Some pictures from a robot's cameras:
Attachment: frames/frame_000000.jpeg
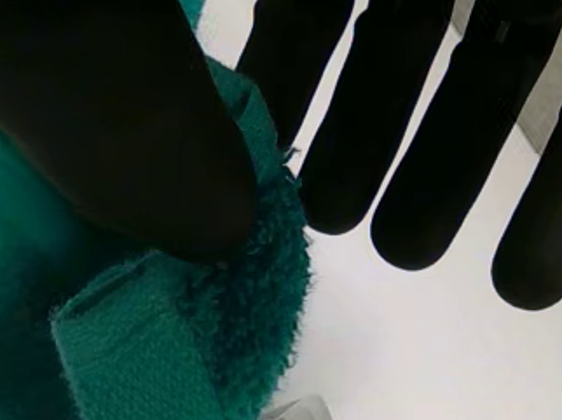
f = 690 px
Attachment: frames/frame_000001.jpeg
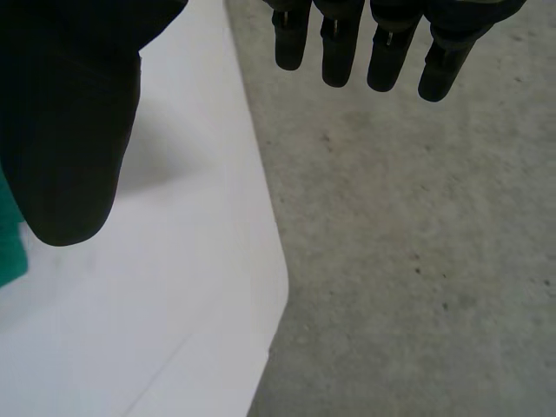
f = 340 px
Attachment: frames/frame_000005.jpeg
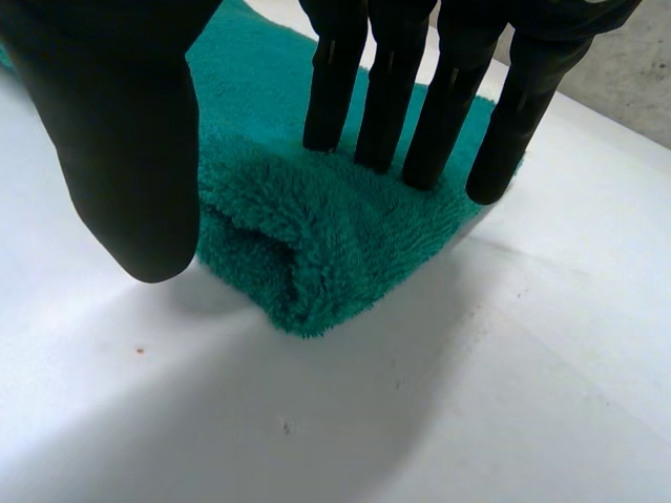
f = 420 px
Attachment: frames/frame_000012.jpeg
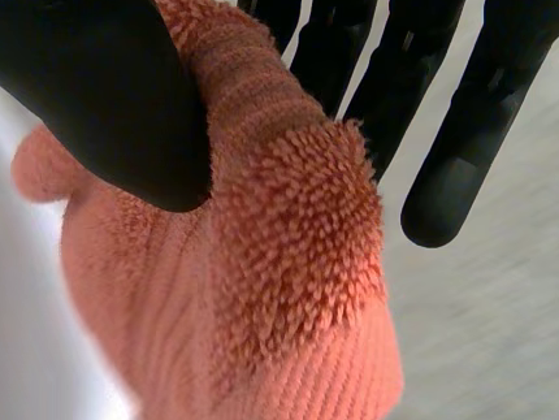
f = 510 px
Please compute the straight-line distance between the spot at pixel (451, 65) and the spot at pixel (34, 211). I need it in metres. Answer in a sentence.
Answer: distance from the spot at pixel (451, 65) to the spot at pixel (34, 211) is roughly 0.505 meters
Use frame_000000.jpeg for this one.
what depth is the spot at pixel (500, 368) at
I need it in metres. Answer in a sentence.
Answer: The range from the camera to the spot at pixel (500, 368) is 0.410 meters.
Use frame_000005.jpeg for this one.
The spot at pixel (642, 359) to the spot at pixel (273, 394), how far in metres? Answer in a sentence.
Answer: The direct distance between the spot at pixel (642, 359) and the spot at pixel (273, 394) works out to 0.155 meters.
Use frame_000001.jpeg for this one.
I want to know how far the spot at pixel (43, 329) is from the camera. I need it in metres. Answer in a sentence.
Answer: Looking through the camera, the spot at pixel (43, 329) is about 0.156 meters away.
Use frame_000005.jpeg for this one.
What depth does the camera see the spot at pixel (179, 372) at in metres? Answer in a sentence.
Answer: The distance between the lens and the spot at pixel (179, 372) is 0.106 meters.
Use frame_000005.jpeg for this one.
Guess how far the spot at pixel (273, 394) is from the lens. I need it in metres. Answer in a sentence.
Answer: The spot at pixel (273, 394) has a depth from the camera of 0.109 meters.
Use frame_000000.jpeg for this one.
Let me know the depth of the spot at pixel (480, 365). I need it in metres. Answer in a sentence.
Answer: Looking through the camera, the spot at pixel (480, 365) is about 0.398 meters away.
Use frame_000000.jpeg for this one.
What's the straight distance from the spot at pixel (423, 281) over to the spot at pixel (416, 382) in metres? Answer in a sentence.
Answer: From the spot at pixel (423, 281) to the spot at pixel (416, 382) it is 0.077 meters.
